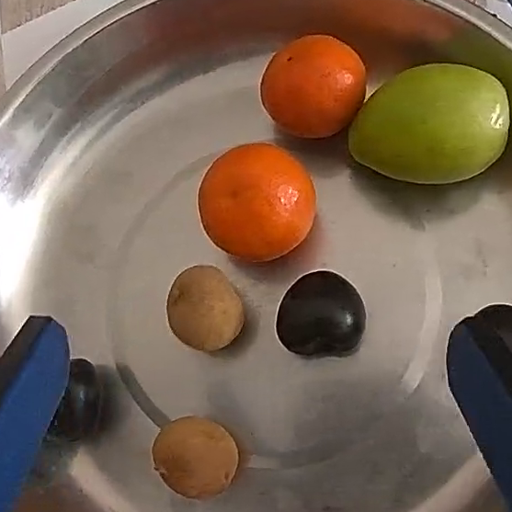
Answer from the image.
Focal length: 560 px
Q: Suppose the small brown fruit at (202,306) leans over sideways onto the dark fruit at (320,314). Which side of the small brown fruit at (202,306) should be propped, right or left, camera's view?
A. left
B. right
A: B
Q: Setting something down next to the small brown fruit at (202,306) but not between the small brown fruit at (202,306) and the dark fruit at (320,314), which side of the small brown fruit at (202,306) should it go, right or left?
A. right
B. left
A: B
